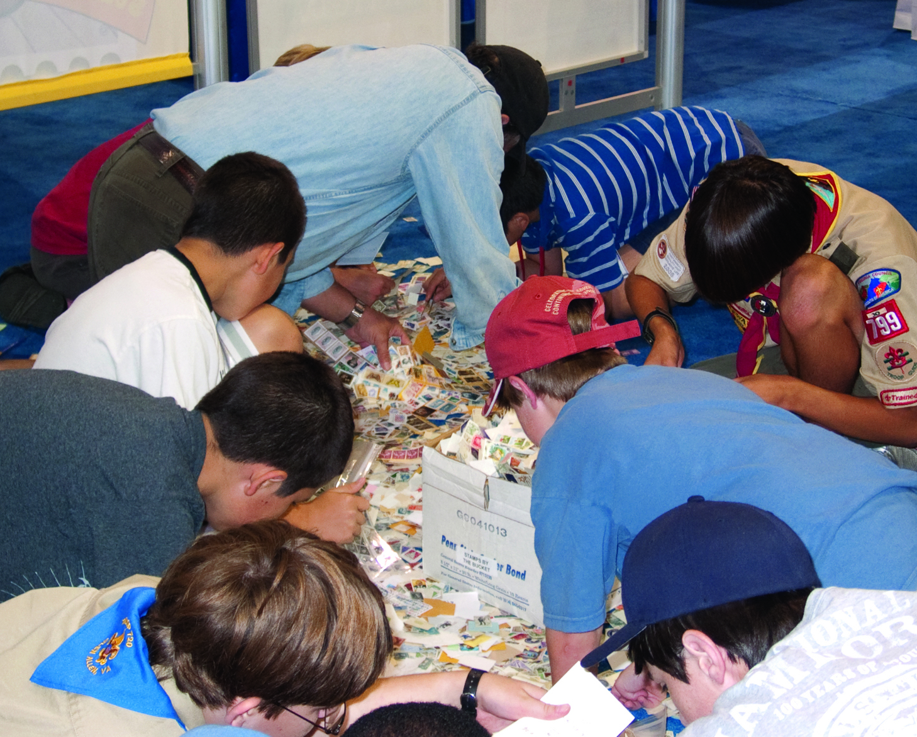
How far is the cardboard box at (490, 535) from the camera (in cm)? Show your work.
Edges: (425, 447), (542, 625)
Actual span: about 42.8 cm
Apparent span = sqrt((542 - 425)^2 + (625 - 447)^2) = 213 px
Focal length: about 920 px
Depth = focal length * actual span / apparent span = 920 * 42.8 / 213 = 184.9 cm
